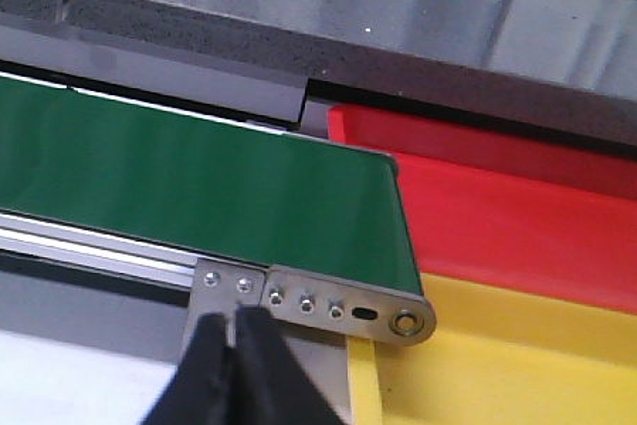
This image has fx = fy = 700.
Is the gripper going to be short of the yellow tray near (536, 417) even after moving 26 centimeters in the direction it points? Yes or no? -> No.
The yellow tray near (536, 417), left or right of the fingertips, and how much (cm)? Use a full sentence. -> Compared with the fingertips, the yellow tray near (536, 417) sits off to the side by 15.5 centimeters to the right.
